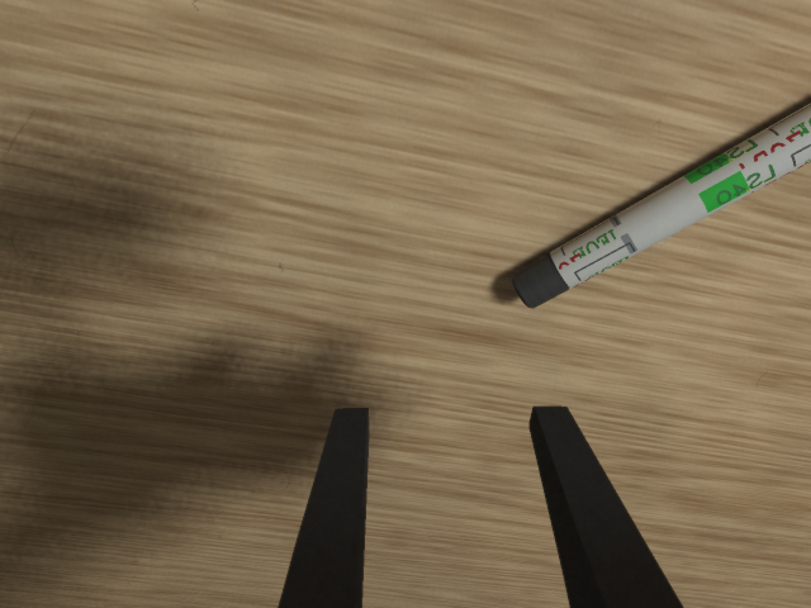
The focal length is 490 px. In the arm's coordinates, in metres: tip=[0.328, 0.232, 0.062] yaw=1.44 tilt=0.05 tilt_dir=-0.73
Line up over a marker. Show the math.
Marker: at (670, 209)
Where the gripper would land: (436, 224)
Error right in the image ≈ 0.061 m
Error up in the image ≈ 0.012 m
Image right, in the arm's axes = (cos(yaw), sin(yaw)) = (cos(1.44), sin(1.44)) = (0.130, 0.991)
Image up, in the arm's axes = (-sin(yaw), cos(yaw)) = (-0.991, 0.130)
Move = error right * image right + error up * image up = 0.061 * (0.130, 0.991) + 0.012 * (-0.991, 0.130) = (-0.004, 0.062) m
Target = tip + move = (0.328, 0.232) + (-0.004, 0.062) = (0.324, 0.294) m
Length of the move = sqrt((-0.004)^2 + 0.062^2) = 0.062 m
Lined up already (within 0.02 m)? 0.062 >= 0.02, so no
